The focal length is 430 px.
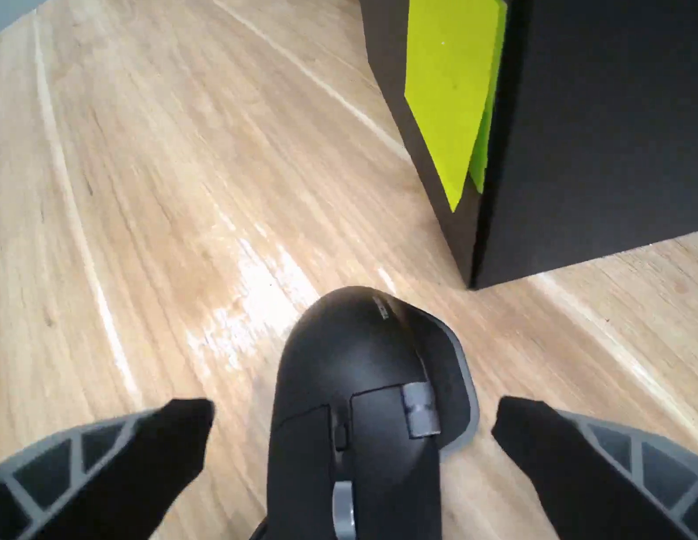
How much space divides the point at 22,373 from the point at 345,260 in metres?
0.189

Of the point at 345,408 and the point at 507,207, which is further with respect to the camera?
the point at 507,207

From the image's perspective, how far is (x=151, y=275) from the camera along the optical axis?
236mm

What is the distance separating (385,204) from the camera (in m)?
0.241

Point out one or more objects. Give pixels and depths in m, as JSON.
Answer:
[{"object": "mouse", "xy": [355, 459], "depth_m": 0.127}]

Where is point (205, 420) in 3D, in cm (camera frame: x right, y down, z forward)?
(-3.6, 3.7, 10.3)

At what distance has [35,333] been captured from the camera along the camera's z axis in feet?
0.742

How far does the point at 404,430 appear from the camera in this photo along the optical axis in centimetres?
12.9

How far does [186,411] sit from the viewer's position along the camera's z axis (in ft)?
0.315

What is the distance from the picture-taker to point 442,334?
0.572ft

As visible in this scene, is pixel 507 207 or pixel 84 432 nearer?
pixel 84 432

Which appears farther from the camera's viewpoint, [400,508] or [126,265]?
[126,265]

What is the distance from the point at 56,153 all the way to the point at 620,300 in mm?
400

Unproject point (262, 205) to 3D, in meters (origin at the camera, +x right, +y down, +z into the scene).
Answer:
(-0.051, -0.038, 0.254)

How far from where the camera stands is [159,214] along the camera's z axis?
262mm

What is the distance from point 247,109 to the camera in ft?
1.018

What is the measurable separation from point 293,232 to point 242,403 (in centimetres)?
9.7

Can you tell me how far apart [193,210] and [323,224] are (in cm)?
8.4
